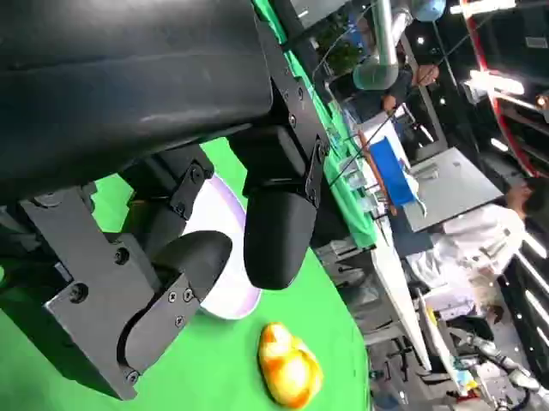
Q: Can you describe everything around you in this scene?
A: My black gripper is over a bright green surface, with a pale lilac dish behind its fingers and a yellow and orange-brown item that looks like a bread roll nearby. Beyond the table is a busy indoor workspace that appears tilted, with people, desks and equipment. Bright strip lights and a red pipe run along the dark ceiling.
Q: What distance is there between the plate at (233, 287) and the spot at pixel (450, 179)?
A: 1.414 meters
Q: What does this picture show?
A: It shows a black robot gripper above a green table with a pale lilac dish and a bread-like item, with people in a workspace behind.
Q: Camera distance of the plate at (233, 287)?
A: 0.417 meters
Q: Verify: the spot at pixel (467, 23) has smaller depth from the camera than the spot at pixel (450, 179). Answer yes or no.
A: no
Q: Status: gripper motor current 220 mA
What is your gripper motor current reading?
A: My gripper motor current is 220 mA.
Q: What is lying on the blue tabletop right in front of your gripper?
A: The tabletop is green; a bread-like item and a pale dish are on it.
Q: Give me the depth of the spot at pixel (278, 396).
A: 0.390 meters
